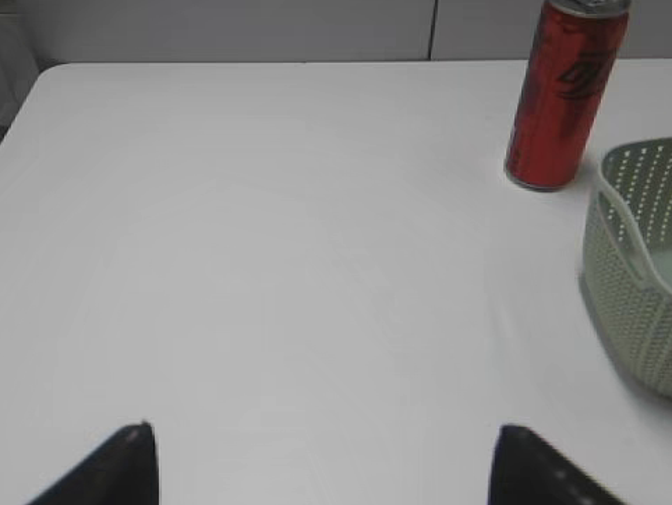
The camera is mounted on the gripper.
would 180 mm of forward travel leave the gripper short of the basket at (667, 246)
True or false? true
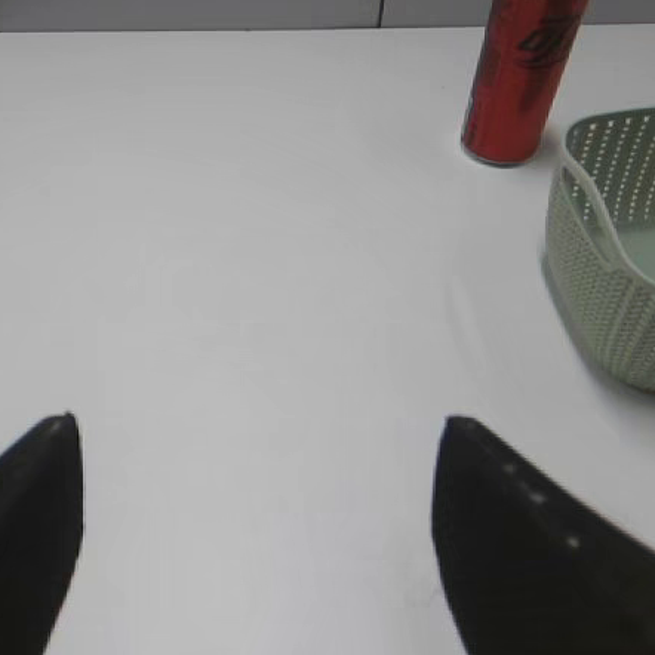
would 250 mm of forward travel leave the gripper short of the basket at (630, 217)
True or false? true
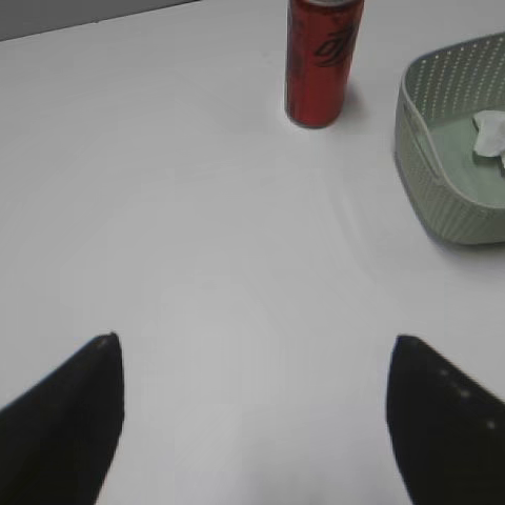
would 100 mm of forward travel leave the gripper short of the basket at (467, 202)
True or false? true
